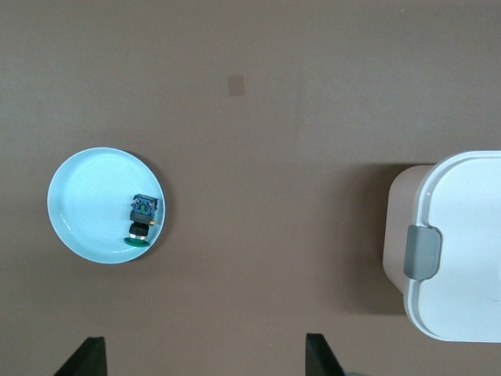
Input: Sweeping your eyes across from the left edge, would the light blue plate at [93, 187] be seen before or after the midpoint?
Output: before
Input: If only the right half of the picture were kept, would the large white rounded-rectangular box at [444, 249] be cropped out?
Output: no
